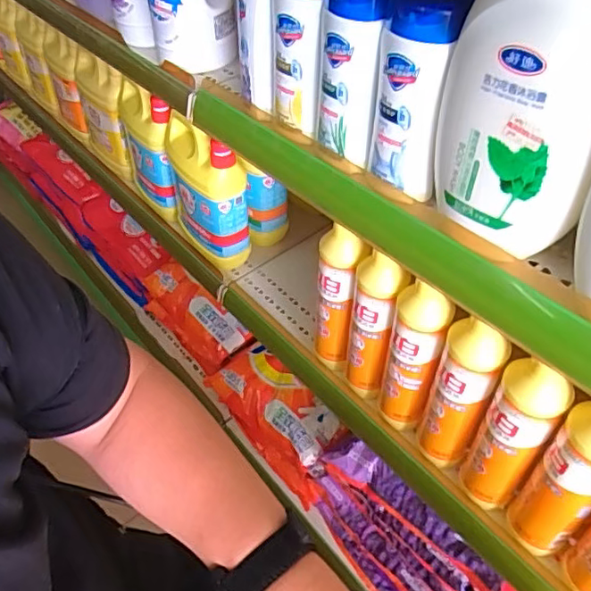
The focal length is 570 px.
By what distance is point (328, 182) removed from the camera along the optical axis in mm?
502

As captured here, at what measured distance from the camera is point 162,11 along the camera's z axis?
58.6 centimetres

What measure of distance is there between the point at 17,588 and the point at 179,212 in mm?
684

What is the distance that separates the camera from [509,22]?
0.33 meters

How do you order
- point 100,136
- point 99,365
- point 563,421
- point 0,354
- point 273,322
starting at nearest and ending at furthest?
point 0,354 → point 99,365 → point 563,421 → point 273,322 → point 100,136

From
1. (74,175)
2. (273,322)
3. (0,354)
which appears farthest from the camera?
(74,175)

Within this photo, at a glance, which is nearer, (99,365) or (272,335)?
(99,365)

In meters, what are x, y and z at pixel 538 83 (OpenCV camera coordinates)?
(0.137, -0.122, 0.335)

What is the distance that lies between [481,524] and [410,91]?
44.4 centimetres

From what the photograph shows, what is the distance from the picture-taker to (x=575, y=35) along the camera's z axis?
31.2 centimetres

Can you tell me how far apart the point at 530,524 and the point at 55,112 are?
1095 millimetres

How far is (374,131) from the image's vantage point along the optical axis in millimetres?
453

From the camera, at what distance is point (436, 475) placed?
645mm

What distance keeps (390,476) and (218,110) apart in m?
0.55

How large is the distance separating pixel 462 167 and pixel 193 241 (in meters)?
0.53

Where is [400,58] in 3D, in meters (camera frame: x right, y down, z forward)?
(0.072, -0.165, 0.396)

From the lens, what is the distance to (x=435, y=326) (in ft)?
1.81

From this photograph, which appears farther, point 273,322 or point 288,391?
point 288,391

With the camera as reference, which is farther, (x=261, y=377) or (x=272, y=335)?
(x=261, y=377)

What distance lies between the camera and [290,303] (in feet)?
2.70

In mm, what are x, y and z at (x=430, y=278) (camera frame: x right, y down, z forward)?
(103, -14, 455)

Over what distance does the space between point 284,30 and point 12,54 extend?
1.01m

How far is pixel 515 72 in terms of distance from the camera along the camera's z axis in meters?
0.34
